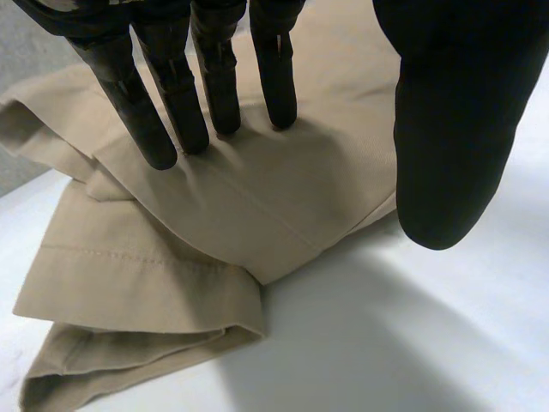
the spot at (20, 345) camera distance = 21.9cm
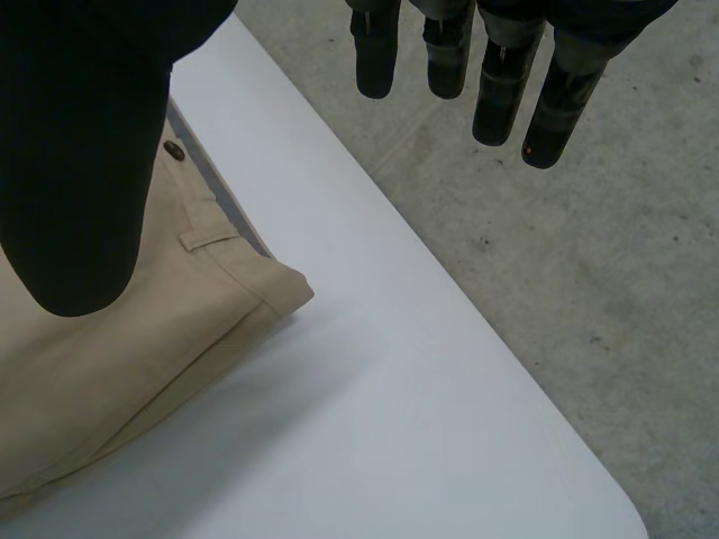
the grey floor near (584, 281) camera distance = 61.1cm
